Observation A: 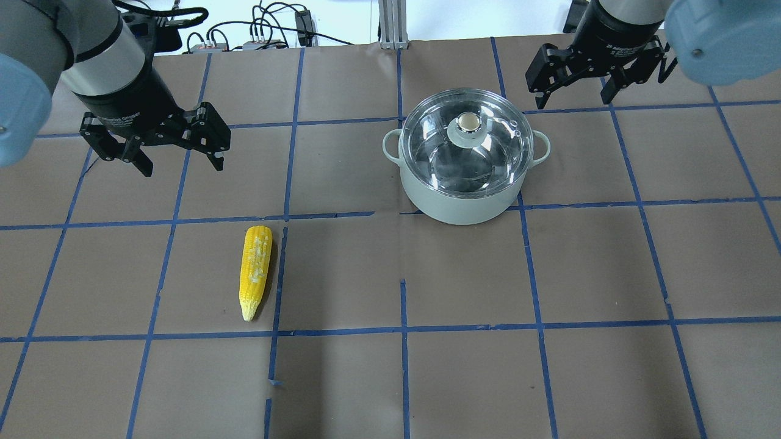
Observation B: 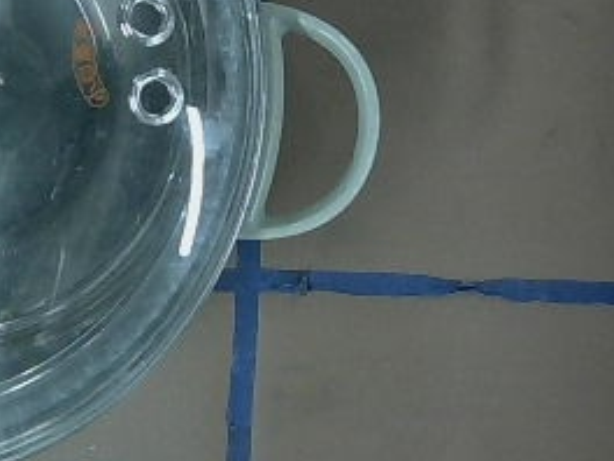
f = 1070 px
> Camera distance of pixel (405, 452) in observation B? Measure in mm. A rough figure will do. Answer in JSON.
{"result_mm": 468}
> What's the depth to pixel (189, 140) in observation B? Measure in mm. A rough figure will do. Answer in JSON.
{"result_mm": 324}
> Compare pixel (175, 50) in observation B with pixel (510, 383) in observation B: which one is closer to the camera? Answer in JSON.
{"result": "pixel (175, 50) in observation B"}
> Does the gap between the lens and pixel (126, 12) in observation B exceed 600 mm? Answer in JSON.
{"result": false}
